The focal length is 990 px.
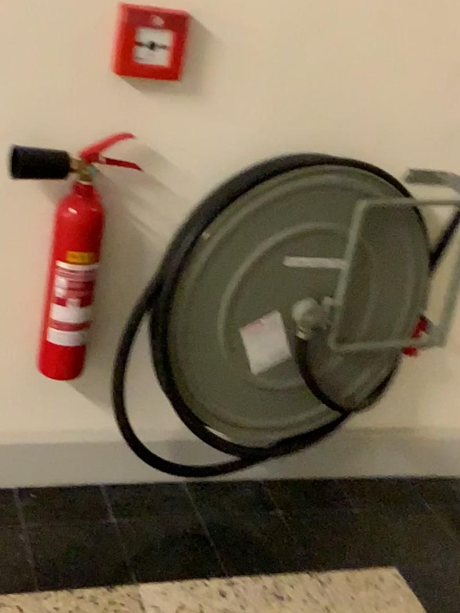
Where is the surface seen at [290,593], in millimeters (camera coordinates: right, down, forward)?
(125, 598, 2123)

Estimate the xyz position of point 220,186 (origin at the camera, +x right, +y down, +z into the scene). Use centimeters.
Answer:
(-2, -25, 204)

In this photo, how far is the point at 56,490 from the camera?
2266mm

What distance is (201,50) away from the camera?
78.2 inches

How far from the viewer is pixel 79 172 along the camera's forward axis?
197 cm

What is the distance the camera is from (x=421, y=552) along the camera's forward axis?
2335 millimetres

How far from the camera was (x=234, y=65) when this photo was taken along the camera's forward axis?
2021 mm

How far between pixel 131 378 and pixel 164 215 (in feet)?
1.36

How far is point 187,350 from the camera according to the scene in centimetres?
206

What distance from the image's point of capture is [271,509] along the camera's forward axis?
2.36 m

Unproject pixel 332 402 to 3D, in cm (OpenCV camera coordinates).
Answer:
(24, 22, 235)

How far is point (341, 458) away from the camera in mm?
2567

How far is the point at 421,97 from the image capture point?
219 centimetres
